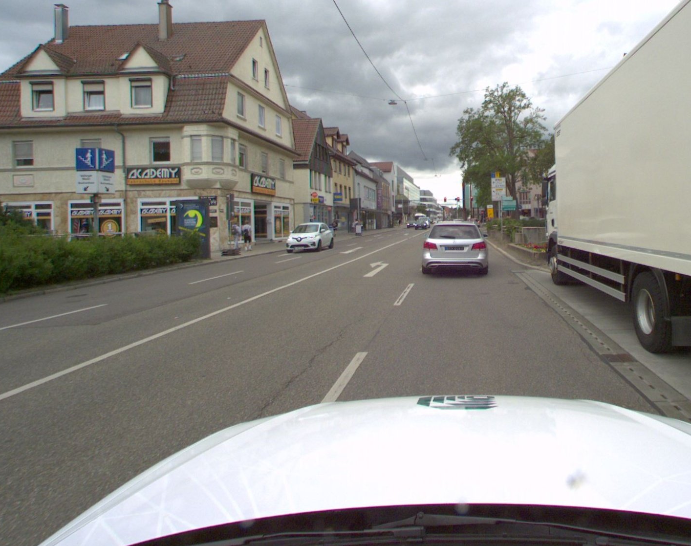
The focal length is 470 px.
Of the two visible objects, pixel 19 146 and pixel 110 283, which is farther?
pixel 19 146

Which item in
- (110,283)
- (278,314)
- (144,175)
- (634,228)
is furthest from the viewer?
(144,175)

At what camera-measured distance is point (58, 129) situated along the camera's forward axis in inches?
1158

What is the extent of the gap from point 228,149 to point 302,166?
625 inches

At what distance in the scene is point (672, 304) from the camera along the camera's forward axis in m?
4.35

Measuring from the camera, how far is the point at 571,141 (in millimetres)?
7537

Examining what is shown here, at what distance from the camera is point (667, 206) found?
13.3ft

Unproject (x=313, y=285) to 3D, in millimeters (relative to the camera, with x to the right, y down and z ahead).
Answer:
(-633, 261, 11529)

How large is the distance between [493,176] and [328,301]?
1635 inches

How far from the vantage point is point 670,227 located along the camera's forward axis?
404 centimetres

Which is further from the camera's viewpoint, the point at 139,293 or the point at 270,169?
the point at 270,169

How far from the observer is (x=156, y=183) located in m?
28.8

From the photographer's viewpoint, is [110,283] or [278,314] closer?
[278,314]

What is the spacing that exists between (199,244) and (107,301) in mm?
9372

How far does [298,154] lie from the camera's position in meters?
39.7

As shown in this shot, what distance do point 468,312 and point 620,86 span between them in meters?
3.99

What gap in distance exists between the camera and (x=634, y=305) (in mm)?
5232

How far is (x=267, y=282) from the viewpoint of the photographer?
41.3 ft

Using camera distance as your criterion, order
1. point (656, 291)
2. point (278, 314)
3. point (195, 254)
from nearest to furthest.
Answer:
1. point (656, 291)
2. point (278, 314)
3. point (195, 254)

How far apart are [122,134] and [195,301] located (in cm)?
2287

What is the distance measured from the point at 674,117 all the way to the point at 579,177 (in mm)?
3549

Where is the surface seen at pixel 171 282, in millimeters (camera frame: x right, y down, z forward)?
(-4461, 174, 14147)

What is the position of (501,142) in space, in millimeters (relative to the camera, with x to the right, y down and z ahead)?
(19820, -16343, 56608)
